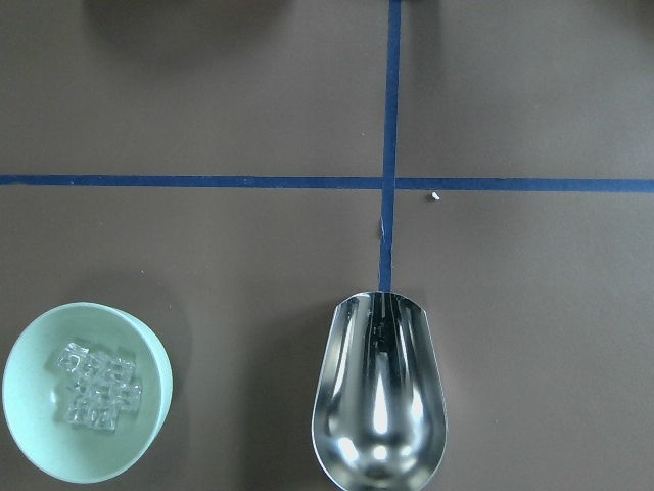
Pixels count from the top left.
Q1. Compute the norm of the vector from the bowl located at [92, 455] to point [71, 47].
A1. 36.4 centimetres

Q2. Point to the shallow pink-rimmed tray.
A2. This image doesn't seem to have a shallow pink-rimmed tray in it.

